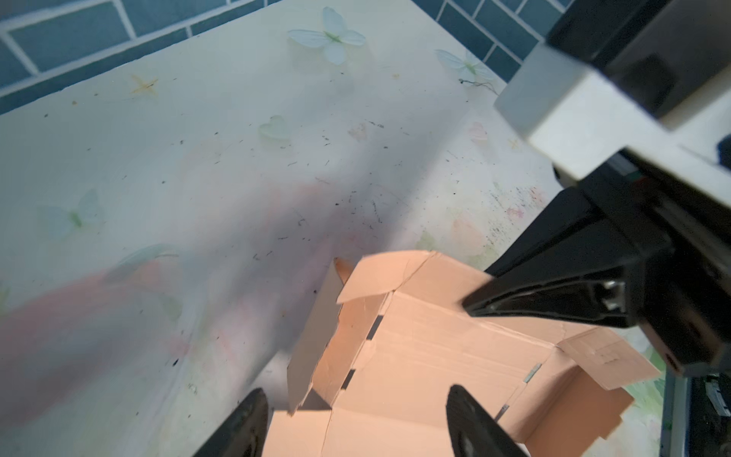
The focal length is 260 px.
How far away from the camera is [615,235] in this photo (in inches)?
4.18

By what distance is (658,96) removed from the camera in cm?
6.5

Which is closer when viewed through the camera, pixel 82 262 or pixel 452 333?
pixel 452 333

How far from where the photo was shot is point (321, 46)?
0.369 meters

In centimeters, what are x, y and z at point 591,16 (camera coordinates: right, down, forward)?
(6.2, -5.7, 6.8)

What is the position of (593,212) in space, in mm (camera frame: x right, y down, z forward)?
(109, -16, 117)

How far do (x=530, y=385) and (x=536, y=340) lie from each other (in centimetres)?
4.6

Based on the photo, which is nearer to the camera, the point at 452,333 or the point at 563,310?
the point at 563,310

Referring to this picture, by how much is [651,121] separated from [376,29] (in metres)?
0.463

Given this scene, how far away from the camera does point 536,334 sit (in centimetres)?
19.0

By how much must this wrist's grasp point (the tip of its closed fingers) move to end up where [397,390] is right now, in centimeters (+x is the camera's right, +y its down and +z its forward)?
(3.2, 4.7, 9.7)

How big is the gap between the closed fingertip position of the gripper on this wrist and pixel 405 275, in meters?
0.068

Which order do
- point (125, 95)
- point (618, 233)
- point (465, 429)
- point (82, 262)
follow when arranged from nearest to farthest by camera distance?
1. point (465, 429)
2. point (618, 233)
3. point (82, 262)
4. point (125, 95)

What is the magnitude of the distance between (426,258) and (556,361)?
16.2cm

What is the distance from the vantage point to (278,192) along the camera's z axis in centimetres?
27.4

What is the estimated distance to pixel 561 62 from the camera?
0.072 m

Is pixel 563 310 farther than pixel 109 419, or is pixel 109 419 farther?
pixel 109 419

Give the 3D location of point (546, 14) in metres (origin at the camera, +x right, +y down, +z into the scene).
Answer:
(0.321, -0.370, 0.433)

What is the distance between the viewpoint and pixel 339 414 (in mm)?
192

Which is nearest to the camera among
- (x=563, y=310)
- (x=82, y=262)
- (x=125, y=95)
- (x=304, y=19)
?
(x=563, y=310)

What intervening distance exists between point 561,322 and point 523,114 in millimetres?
166

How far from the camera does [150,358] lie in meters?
0.200

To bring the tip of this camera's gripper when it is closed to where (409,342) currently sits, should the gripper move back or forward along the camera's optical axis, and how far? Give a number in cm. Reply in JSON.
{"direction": "forward", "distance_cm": 8.0}

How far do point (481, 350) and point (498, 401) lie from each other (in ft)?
0.198

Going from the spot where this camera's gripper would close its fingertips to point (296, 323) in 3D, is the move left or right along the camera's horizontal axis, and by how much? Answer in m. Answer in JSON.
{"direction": "left", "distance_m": 0.053}

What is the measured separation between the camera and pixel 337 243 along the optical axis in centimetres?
27.2

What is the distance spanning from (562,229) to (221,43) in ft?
1.339
